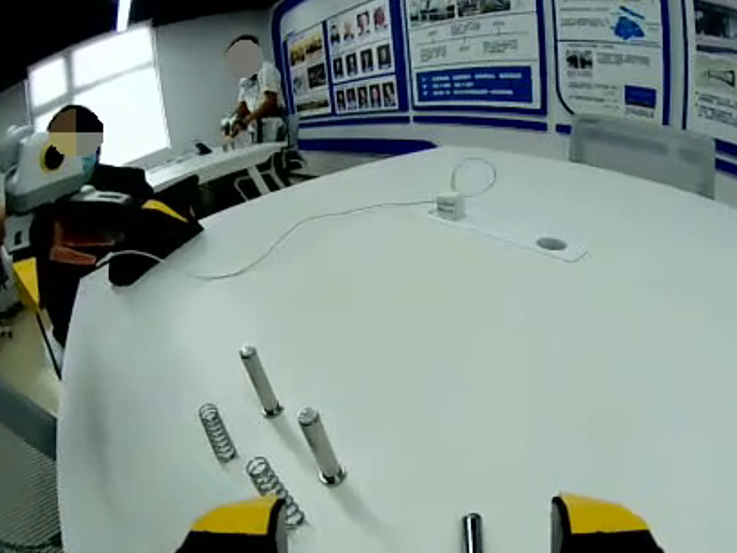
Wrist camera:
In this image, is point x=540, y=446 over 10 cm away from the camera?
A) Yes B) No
A
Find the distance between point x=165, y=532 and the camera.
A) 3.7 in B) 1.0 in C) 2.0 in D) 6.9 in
D
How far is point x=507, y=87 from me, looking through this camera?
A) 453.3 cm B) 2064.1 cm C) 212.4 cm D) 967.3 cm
C
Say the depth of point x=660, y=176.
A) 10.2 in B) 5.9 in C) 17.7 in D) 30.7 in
D
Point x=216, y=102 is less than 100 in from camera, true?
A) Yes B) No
B
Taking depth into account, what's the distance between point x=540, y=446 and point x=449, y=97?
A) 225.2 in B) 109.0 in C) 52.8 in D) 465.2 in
B
